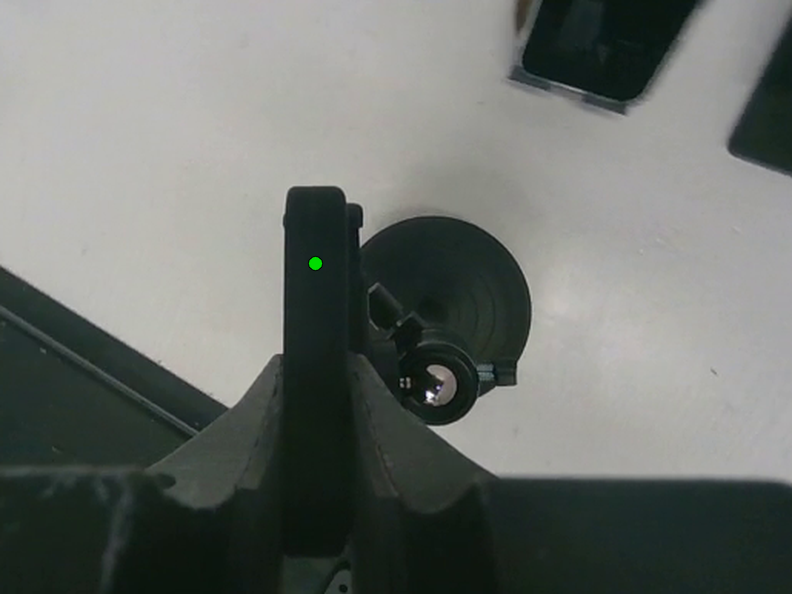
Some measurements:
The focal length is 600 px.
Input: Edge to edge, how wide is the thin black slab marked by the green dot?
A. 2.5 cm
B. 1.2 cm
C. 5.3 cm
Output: B.
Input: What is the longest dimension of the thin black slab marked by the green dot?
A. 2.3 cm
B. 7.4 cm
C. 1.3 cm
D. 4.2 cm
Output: B.
